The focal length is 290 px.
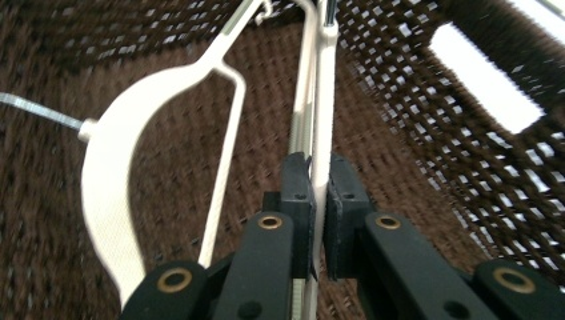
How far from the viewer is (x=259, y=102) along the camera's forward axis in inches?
9.83

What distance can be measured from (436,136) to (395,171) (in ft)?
0.128

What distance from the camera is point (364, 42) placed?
254 millimetres

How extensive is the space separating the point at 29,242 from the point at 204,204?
3.74 inches

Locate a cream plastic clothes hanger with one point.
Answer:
(319, 100)

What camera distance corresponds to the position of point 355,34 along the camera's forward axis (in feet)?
0.855

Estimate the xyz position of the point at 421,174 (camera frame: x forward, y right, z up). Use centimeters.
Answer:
(22.8, 11.0, -1.1)

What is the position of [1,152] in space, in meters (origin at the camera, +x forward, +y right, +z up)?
(0.145, -0.141, 0.004)

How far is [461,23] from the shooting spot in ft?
0.555

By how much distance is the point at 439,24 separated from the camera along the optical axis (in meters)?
0.184

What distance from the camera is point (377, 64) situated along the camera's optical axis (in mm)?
246

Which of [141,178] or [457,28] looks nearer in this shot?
[457,28]

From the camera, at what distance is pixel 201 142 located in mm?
229

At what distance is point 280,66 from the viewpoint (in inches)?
10.58

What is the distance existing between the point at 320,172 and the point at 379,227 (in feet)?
0.085

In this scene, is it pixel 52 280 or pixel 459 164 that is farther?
pixel 459 164

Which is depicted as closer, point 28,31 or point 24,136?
point 24,136

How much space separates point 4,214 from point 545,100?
26.5 cm
